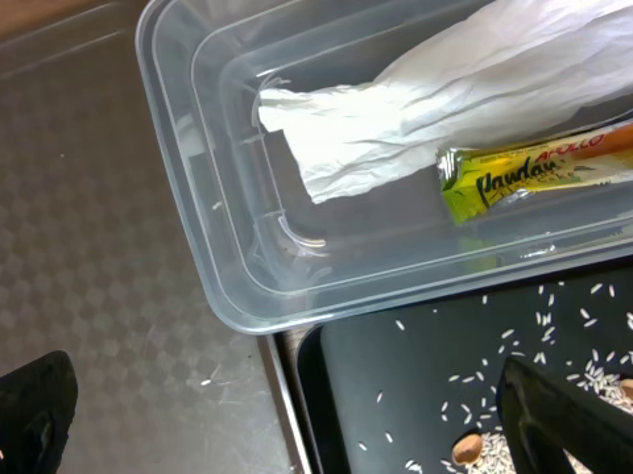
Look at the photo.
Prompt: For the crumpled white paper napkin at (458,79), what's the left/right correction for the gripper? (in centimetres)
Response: 8.9 centimetres right

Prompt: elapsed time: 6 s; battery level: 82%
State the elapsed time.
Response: The elapsed time is 6 seconds.

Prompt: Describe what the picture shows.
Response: A clear plastic container holding a crumpled white sheet and a yellow and orange wrapped snack sits on a brown checkered surface and a black tray scattered with white rice-like grains, with dark gripper fingers at the edges.

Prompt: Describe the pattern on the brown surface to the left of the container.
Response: A checkered pattern

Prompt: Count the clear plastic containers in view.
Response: One

